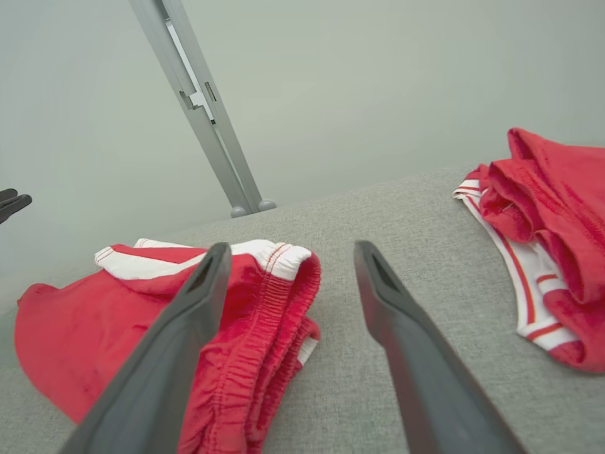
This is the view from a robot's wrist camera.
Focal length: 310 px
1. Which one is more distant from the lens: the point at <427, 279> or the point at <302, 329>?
point at <427, 279>
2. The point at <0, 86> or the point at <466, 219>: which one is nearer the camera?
point at <466, 219>
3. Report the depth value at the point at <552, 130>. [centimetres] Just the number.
58
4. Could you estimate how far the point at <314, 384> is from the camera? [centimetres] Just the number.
18
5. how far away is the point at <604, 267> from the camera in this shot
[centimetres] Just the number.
15
